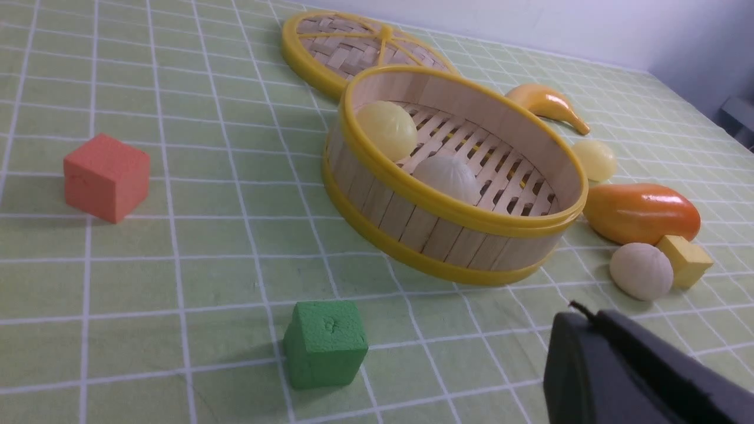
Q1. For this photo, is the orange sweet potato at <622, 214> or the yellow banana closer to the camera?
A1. the orange sweet potato

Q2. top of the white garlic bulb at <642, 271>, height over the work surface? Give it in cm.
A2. ~4.0 centimetres

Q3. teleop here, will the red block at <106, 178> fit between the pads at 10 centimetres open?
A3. yes

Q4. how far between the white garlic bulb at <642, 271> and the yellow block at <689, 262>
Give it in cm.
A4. ~6.3 centimetres

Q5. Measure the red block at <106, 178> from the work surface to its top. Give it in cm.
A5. ~3.5 centimetres

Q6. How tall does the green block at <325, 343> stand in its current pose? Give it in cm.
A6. ~3.4 centimetres

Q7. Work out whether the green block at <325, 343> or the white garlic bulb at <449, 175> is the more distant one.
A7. the white garlic bulb

